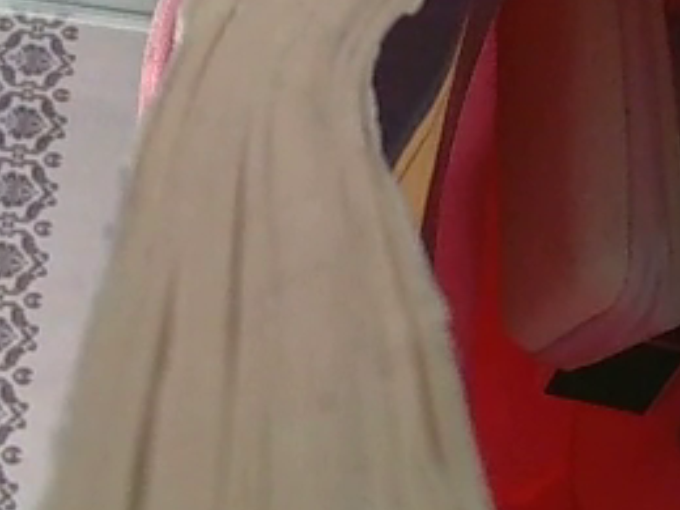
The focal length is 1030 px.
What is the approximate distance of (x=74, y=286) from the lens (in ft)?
2.68

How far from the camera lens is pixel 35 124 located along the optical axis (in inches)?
33.26

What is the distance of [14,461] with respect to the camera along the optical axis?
2.518 feet

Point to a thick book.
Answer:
[289, 349]

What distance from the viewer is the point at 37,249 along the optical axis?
2.681ft

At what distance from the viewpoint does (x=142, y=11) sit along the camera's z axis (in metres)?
0.88
